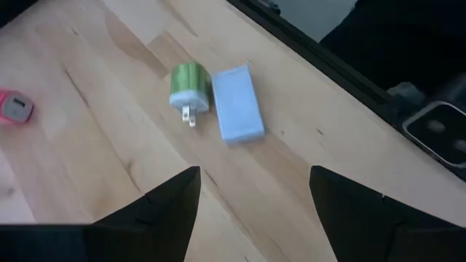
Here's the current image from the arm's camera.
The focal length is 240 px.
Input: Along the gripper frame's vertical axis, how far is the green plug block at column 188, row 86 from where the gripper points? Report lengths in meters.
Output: It's 0.027 meters up.
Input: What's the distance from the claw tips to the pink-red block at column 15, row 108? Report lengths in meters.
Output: approx 0.248 meters
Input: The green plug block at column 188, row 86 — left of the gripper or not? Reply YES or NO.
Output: YES
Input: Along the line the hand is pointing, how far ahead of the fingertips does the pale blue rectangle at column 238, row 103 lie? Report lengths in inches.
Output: 3.3 inches ahead.
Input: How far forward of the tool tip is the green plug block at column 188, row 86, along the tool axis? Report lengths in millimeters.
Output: It's 85 millimeters.
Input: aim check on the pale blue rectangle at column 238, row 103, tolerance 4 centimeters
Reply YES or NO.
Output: YES
